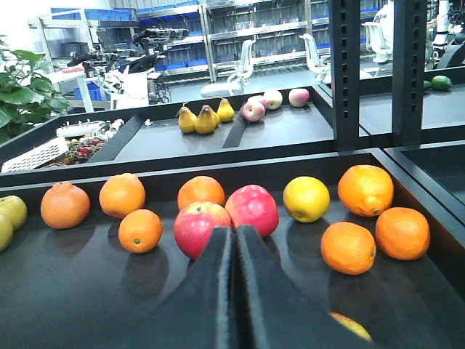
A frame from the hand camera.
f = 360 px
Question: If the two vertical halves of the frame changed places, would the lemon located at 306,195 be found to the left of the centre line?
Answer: yes

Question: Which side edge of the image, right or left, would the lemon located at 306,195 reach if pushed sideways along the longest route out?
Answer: left

